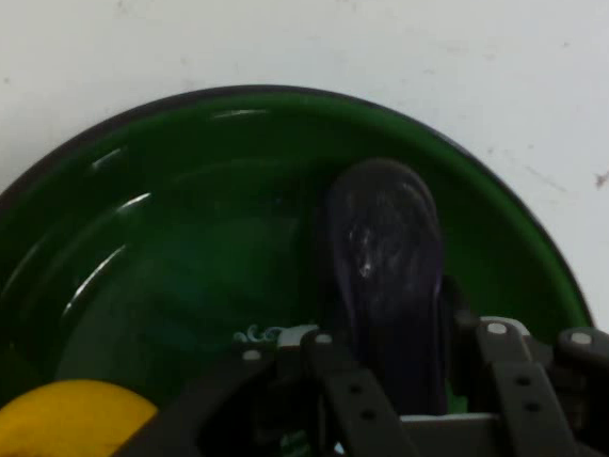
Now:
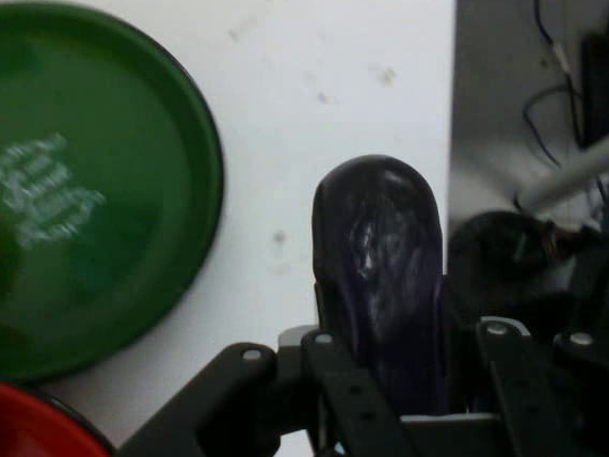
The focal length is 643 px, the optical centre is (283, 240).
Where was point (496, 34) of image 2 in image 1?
out of view
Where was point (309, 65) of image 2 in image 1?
out of view
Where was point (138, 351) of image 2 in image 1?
out of view
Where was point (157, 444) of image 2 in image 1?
on the gripper
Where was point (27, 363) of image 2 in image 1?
out of view
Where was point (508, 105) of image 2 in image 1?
out of view
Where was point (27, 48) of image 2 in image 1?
[286, 175]
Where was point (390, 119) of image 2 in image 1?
out of view
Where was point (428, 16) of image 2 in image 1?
out of view
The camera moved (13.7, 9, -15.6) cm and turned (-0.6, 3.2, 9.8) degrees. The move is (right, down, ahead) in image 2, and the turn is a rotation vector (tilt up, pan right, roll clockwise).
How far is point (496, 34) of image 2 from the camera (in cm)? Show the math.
In image 1: out of view, so can't triangulate
Depth ≈ 107.5 cm
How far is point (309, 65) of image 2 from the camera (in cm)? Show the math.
In image 1: out of view, so can't triangulate
Depth ≈ 42.9 cm
